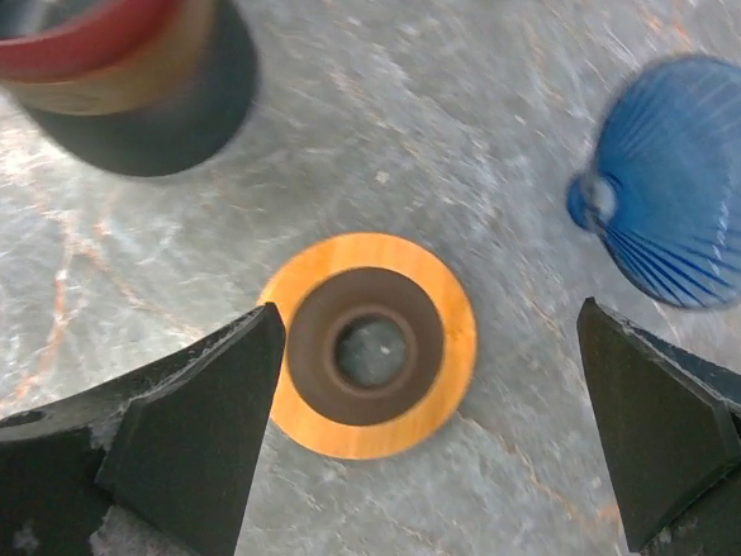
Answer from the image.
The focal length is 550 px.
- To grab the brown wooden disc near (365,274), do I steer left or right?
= left
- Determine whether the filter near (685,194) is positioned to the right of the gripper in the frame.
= Yes.
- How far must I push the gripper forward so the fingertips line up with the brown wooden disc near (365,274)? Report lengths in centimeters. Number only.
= 6.0
